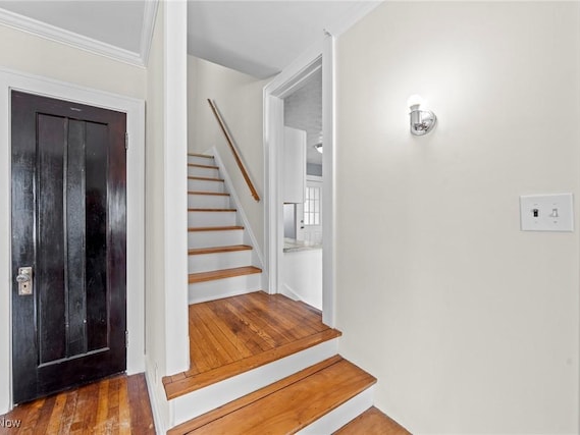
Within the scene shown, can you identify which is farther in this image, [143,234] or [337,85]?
[143,234]

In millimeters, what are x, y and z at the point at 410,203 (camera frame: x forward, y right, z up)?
(1290, 599, 71)

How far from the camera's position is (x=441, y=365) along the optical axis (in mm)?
1168

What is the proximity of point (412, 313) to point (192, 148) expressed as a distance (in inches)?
173

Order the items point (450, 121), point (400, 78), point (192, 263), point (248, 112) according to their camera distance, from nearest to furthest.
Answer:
point (450, 121)
point (400, 78)
point (192, 263)
point (248, 112)

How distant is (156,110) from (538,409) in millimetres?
2155

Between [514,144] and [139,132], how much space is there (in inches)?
91.5

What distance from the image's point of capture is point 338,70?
168cm

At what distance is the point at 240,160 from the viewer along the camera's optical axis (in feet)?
9.44

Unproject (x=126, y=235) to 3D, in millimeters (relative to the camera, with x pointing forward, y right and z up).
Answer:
(1987, -1249, -140)

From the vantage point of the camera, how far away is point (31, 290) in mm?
1681

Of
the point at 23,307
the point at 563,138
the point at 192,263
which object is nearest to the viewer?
the point at 563,138

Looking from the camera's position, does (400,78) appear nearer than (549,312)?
No

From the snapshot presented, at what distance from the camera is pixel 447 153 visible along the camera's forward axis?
1135 mm

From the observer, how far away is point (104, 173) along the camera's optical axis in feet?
6.28

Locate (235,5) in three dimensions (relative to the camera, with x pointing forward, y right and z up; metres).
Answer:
(1.49, -0.31, 1.22)

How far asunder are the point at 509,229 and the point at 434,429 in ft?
3.21

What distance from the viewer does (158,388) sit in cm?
143

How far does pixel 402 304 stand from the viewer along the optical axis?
1.34 m

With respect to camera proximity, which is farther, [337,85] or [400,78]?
[337,85]

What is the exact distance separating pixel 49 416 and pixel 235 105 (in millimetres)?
3017

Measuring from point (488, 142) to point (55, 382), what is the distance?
2.86 meters

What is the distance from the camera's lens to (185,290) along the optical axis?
1232 mm
